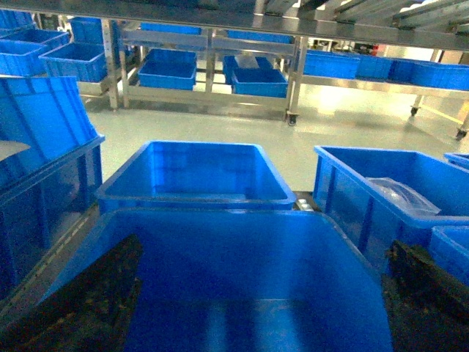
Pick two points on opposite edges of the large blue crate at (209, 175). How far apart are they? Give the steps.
Real size ~ 32.9 cm
Endpoints: (109, 177), (279, 174)
Size in the image = sqrt((279 - 109)**2 + (177 - 174)**2) = 170 px
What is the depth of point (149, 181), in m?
0.824
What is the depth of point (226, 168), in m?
0.884
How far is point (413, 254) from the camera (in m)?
0.084
